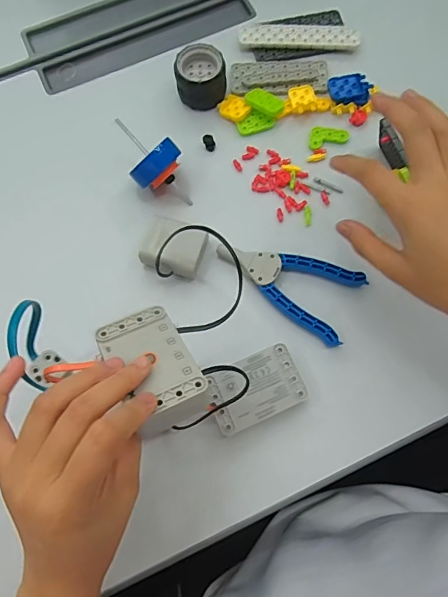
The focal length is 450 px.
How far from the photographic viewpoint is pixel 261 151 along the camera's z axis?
0.443 metres

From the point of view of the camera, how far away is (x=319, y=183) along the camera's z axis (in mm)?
430

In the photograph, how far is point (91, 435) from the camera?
0.218 m

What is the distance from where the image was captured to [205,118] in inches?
17.81

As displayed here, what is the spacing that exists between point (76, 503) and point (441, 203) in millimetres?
274

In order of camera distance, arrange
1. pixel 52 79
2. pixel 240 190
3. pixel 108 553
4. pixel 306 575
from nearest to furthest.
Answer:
pixel 108 553 → pixel 306 575 → pixel 240 190 → pixel 52 79

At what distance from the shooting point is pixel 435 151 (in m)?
0.297

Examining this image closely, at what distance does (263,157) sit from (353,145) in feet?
0.290

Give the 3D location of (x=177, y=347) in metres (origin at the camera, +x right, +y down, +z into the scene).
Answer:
(-0.030, 0.031, 0.291)

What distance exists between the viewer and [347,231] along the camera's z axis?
0.343 metres

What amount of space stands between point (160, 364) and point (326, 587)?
182 mm

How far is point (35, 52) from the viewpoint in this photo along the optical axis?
484mm

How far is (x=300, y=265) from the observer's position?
397 millimetres

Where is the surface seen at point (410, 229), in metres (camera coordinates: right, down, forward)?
(0.122, -0.045, 0.294)

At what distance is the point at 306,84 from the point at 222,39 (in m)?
0.102

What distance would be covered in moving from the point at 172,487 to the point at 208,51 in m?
0.398

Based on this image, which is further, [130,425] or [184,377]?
[184,377]

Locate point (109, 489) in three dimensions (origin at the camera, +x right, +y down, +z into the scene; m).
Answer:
(-0.066, 0.110, 0.258)

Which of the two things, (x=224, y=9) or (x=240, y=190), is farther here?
(x=224, y=9)

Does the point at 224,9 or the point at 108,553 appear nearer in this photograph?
the point at 108,553

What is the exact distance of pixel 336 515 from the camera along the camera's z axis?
43.2 centimetres

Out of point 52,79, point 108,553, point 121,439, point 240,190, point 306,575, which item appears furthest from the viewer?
point 52,79

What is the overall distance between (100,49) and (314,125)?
9.91 inches
